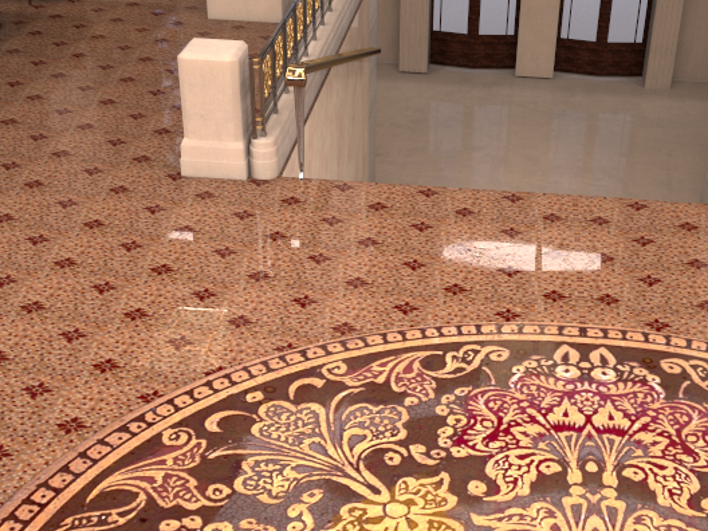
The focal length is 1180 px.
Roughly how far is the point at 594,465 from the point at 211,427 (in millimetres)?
1801

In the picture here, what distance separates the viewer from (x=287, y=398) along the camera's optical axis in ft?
19.0

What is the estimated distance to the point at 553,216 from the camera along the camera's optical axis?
7722 millimetres

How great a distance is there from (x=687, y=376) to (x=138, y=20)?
7191 millimetres

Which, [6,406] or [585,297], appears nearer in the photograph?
[6,406]

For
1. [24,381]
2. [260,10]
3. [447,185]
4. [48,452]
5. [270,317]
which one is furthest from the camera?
[447,185]

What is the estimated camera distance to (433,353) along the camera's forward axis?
6184 mm

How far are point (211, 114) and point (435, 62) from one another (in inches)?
500

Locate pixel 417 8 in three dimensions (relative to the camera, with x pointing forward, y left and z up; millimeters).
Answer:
(19488, -1033, 4002)

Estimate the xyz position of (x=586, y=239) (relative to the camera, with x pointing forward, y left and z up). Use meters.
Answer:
(7.42, -1.46, 0.16)

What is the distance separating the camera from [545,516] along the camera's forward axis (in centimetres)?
495

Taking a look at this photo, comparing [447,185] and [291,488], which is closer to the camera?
[291,488]

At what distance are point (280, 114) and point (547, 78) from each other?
39.6 feet

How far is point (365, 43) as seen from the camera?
41.7 feet

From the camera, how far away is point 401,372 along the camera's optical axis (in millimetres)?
6014

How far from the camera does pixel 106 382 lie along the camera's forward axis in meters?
5.90

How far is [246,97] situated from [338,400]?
3.06 metres

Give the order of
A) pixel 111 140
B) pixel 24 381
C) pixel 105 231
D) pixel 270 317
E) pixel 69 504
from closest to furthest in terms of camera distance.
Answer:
pixel 69 504 → pixel 24 381 → pixel 270 317 → pixel 105 231 → pixel 111 140

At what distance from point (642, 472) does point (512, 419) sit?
27.7 inches

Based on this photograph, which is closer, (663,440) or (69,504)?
(69,504)

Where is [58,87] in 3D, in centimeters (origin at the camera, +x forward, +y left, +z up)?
(981, 231, 136)

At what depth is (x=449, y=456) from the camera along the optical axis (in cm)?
535

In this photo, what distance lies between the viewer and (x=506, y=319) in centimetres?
649
